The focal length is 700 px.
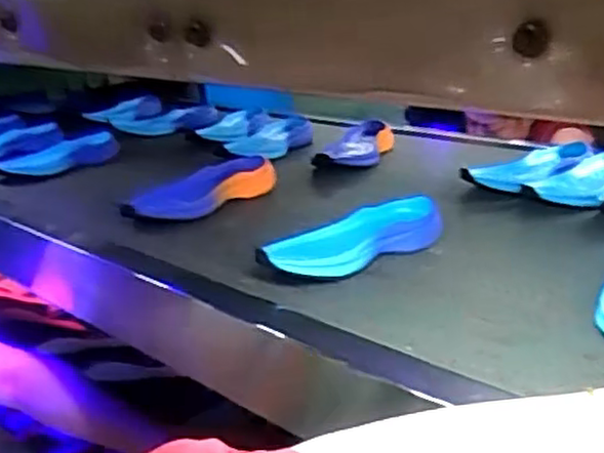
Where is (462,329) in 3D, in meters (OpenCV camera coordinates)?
(0.140, 0.090, 0.591)

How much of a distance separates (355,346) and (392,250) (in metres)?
0.220

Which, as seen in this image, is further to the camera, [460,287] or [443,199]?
[443,199]

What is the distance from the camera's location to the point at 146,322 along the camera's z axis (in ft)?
2.670

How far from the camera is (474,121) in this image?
1.679m

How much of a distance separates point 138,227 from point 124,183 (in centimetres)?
34.1

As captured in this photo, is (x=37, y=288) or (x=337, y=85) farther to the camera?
(x=37, y=288)

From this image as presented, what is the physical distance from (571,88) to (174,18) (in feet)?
0.788

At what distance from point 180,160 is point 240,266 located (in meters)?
0.620

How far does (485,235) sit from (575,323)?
0.888 ft

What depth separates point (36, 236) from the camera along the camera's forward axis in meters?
0.937

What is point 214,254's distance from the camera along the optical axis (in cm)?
80.4

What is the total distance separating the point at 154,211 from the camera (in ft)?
3.123

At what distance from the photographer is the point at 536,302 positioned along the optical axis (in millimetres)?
613

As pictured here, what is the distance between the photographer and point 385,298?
2.178ft

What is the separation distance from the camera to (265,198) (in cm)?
104.4

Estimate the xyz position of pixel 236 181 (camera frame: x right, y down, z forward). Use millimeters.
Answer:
(-89, -63, 1013)

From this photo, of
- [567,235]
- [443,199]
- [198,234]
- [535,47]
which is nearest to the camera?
[535,47]

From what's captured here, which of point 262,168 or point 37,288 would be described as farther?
point 262,168

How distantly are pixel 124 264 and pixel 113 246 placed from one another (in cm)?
7.8

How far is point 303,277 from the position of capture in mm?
700

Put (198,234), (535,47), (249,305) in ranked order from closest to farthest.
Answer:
1. (535,47)
2. (249,305)
3. (198,234)

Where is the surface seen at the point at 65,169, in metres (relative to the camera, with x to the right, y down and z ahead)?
(-0.423, -0.102, 1.335)
